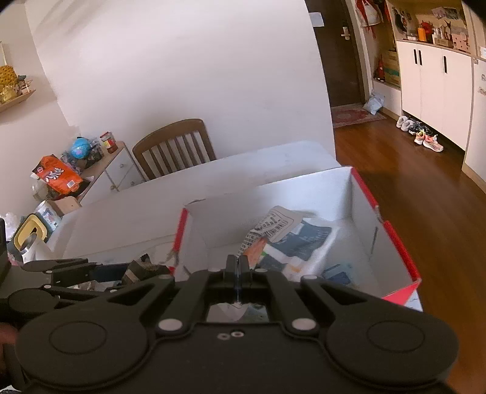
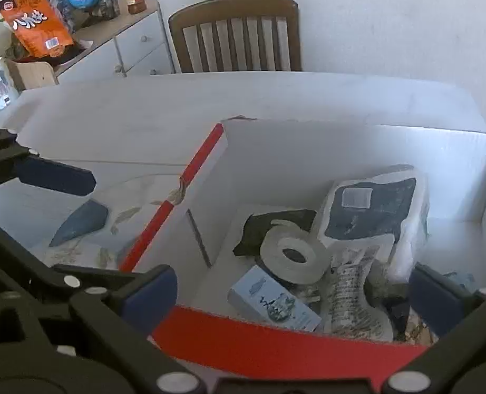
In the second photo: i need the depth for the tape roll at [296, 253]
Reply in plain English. About 314mm from the camera.
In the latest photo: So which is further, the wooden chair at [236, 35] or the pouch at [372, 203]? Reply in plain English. The wooden chair is more distant.
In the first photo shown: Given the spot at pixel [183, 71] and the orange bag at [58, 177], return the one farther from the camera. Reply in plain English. I'd go with the spot at pixel [183, 71].
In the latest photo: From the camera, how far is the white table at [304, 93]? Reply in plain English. The depth is 589mm.
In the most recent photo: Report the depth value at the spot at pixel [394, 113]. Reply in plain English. About 508mm from the camera.
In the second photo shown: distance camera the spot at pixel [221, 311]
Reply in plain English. The spot at pixel [221, 311] sits about 320mm away.
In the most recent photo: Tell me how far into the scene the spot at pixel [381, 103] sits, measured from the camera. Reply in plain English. Looks like 533mm.
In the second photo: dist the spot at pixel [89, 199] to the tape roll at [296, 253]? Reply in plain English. The distance is about 300mm.
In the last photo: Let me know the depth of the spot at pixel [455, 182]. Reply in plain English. Maybe 316mm.
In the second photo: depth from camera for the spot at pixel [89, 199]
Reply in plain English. The spot at pixel [89, 199] sits about 485mm away.
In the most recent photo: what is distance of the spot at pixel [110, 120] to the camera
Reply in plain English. Depth: 649mm.
